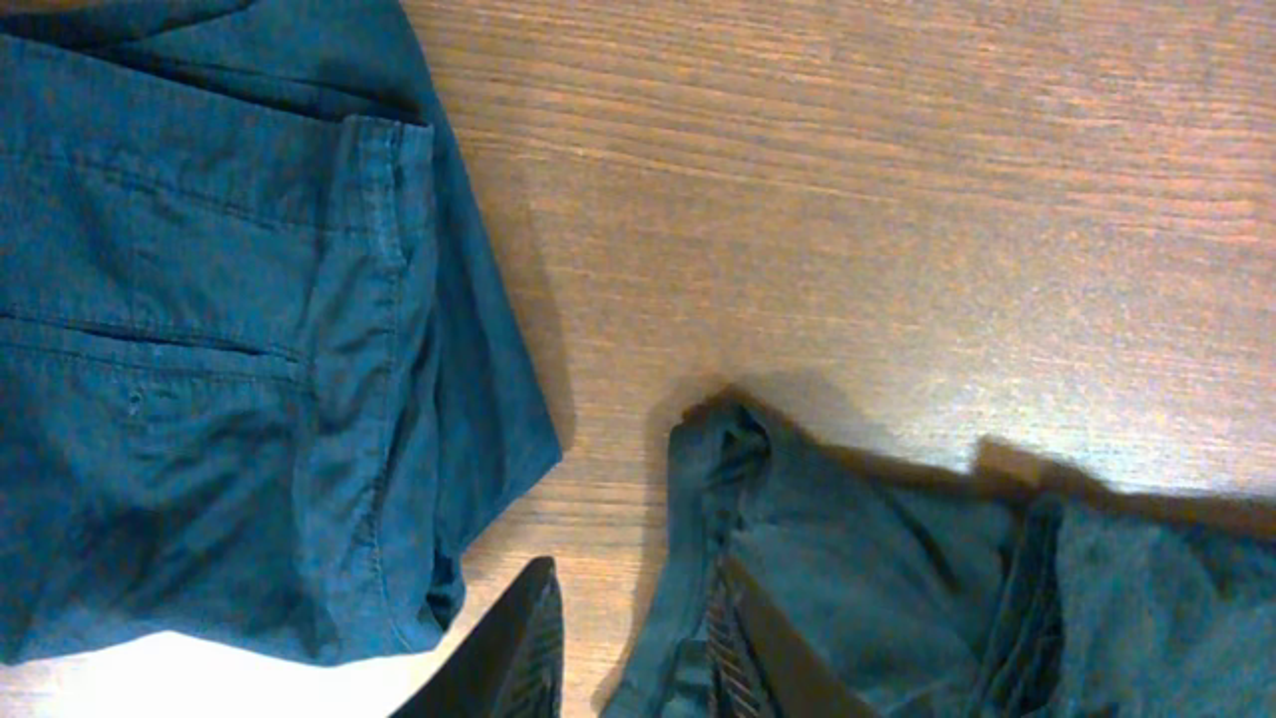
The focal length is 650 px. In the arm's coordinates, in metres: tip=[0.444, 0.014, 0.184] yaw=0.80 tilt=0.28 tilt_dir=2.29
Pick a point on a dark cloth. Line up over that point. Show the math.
Dark cloth: pixel (276, 431)
Spot straight below the gripper: (628, 361)
Error right in the image ≈ -0.146 m
Error up in the image ≈ -0.028 m
Image right, in the arm's axes = (cos(yaw), sin(yaw)) = (cos(0.80), sin(0.80)) = (0.697, 0.717)
Image up, in the arm's axes = (-sin(yaw), cos(yaw)) = (-0.717, 0.697)
Move = error right × image right + error up × image up = -0.146 × (0.697, 0.717) + (-0.028) × (-0.717, 0.697) = (-0.082, -0.124) m
Goal = tip + move = (0.444, 0.014) + (-0.082, -0.124) = (0.362, -0.110) m
Length of the move = √((-0.082)² + (-0.124)²) = 0.149 m
Lined up already (within 0.02 m)? 0.149 ≥ 0.02, so no
